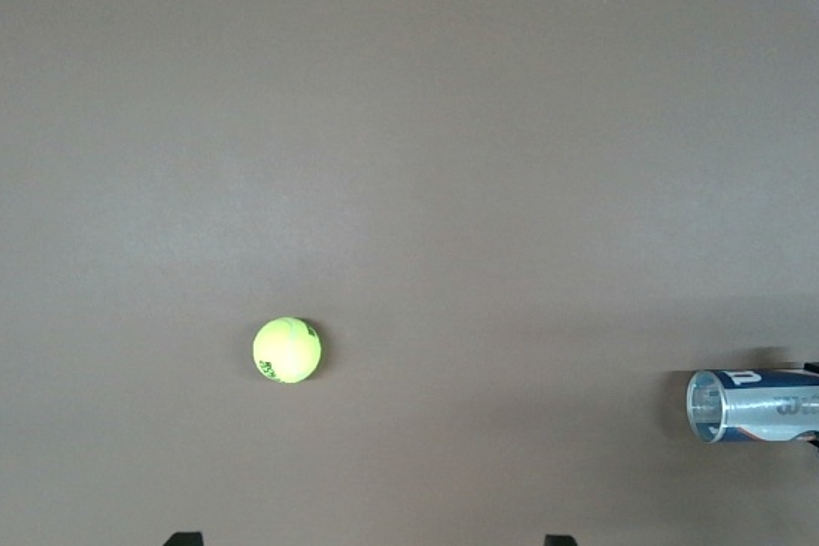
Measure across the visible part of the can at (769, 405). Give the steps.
Real size ≈ 6.9 cm
Opposite edges: (769, 370), (769, 439)
Apparent size = 439 - 370 = 69 px
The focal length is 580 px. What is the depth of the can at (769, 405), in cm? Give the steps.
Distance from the camera = focal length * real size / apparent size = 580 * 6.9 / 69 = 58.0 cm
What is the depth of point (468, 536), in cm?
66.0
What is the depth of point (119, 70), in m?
0.595
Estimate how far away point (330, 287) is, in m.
0.623
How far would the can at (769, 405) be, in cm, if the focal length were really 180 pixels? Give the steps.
Distance from the camera = focal length * real size / apparent size = 180 * 6.9 / 69 = 18.0 cm
